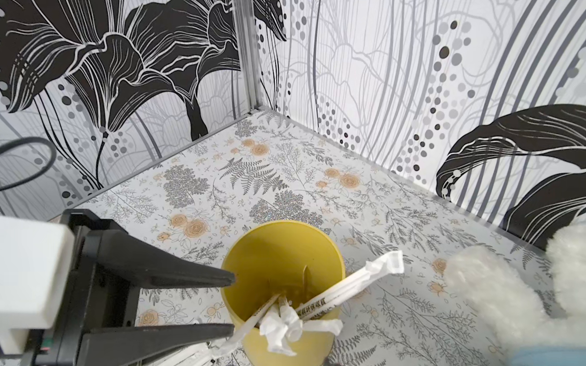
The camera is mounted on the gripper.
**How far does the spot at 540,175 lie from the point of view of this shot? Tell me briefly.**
It's about 45.0 cm away.

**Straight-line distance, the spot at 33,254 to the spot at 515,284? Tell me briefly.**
I get 43.8 cm.

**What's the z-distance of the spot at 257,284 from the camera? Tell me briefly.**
33.7 cm or so.

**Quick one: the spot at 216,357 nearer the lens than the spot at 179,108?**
Yes

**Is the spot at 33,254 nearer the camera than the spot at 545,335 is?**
Yes

